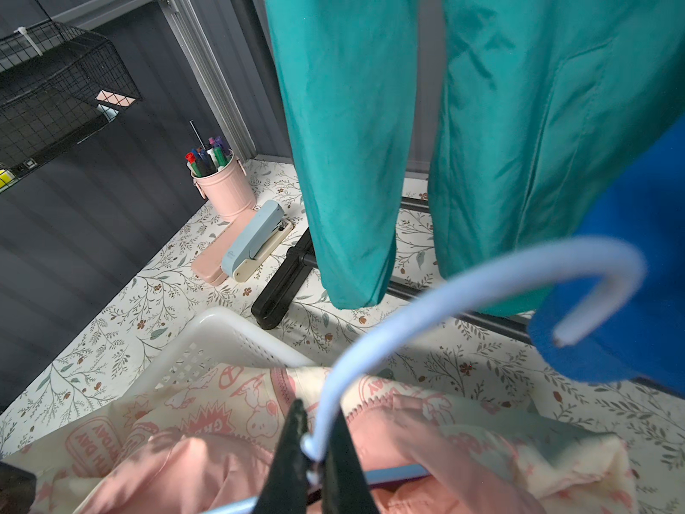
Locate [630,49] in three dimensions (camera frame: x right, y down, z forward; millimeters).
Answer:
(127, -86, 138)

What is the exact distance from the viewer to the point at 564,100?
14.7 centimetres

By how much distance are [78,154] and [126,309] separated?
0.283 meters

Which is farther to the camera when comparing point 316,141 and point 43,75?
point 43,75

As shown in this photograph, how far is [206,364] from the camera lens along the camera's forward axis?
0.353 meters

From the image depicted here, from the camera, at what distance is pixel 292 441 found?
0.242 ft

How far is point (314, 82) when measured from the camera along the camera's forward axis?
10.7 centimetres

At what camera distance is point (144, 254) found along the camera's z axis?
63.2cm

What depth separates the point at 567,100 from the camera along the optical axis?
0.147 meters

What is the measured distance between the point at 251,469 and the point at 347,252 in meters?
0.145

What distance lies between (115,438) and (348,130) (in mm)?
319

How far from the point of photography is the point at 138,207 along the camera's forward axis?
60.1 centimetres

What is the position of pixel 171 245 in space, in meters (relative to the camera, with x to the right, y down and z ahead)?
(-0.390, -0.025, 0.622)

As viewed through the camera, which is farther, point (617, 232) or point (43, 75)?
point (43, 75)

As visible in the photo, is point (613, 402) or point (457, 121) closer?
point (457, 121)

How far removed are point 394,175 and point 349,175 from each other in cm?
2.6

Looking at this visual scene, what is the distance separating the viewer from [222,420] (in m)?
0.255

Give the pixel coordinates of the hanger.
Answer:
[455, 289]
